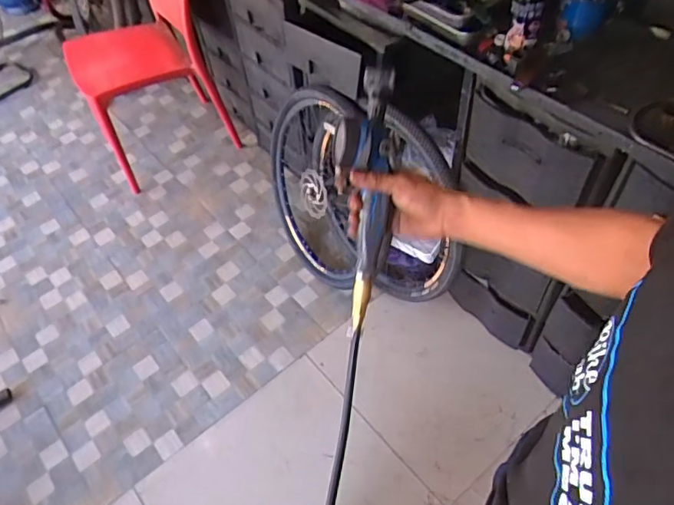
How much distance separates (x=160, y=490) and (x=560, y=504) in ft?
4.491

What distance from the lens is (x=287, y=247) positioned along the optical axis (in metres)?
1.958

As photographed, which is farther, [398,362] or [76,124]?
[76,124]

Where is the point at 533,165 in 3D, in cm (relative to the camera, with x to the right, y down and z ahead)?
(41.3, -18.3, 112.9)

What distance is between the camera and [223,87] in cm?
238.1

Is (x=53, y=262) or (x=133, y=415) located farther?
(x=53, y=262)

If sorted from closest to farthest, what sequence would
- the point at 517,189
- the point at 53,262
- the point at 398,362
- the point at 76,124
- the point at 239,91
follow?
the point at 517,189 < the point at 398,362 < the point at 53,262 < the point at 239,91 < the point at 76,124

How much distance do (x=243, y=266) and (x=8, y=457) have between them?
0.891 m

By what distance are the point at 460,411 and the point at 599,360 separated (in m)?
1.295

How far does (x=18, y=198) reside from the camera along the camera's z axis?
7.242 feet

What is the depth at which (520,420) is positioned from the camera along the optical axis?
4.833ft

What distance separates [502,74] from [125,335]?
1.403 meters

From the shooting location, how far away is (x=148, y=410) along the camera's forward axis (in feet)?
5.283

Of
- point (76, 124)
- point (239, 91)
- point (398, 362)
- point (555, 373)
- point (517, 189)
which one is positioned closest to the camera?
point (517, 189)

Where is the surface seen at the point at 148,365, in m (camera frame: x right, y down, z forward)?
(-0.600, 0.360, 1.714)

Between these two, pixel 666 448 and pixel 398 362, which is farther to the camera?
pixel 398 362

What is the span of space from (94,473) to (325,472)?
0.649 meters

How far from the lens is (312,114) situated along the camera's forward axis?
5.874ft

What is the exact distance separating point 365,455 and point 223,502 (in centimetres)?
39.3

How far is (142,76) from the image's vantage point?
2.073 m

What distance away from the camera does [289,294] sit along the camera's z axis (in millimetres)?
1833

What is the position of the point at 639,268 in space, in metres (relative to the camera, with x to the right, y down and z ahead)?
(0.302, 0.016, 0.538)

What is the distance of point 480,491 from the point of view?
138.0 cm
